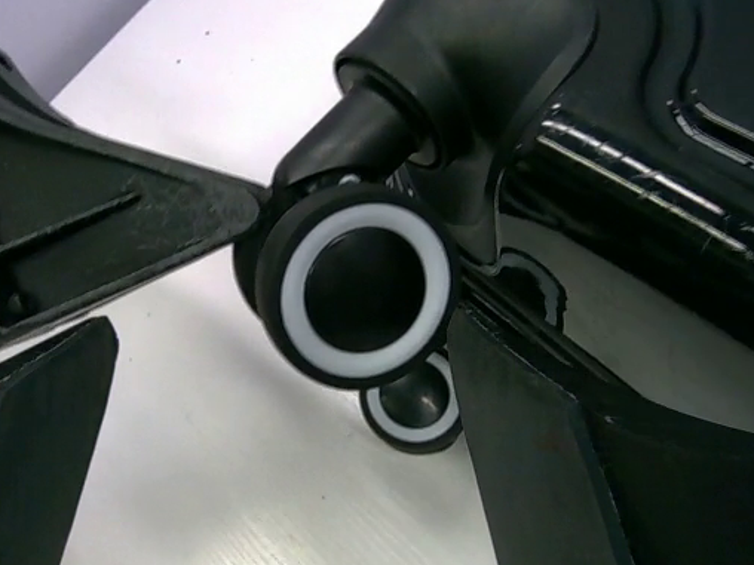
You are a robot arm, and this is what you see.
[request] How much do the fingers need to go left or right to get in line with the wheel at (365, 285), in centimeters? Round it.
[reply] Best guess: 2 cm to the right.
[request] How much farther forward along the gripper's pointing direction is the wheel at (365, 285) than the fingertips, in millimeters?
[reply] The wheel at (365, 285) is 7 mm ahead.
